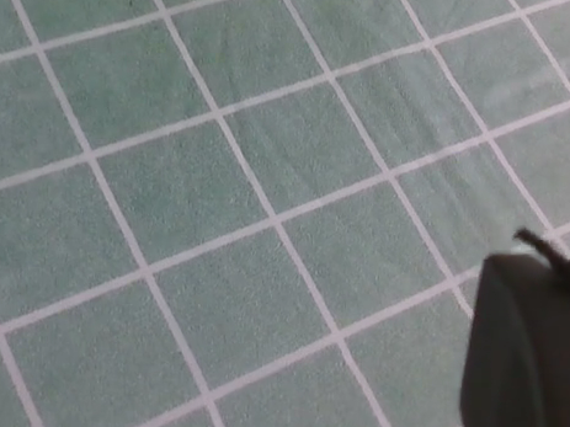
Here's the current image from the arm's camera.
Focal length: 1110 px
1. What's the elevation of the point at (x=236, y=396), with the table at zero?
Its height is 0 mm.
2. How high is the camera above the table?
The camera is at 288 mm.
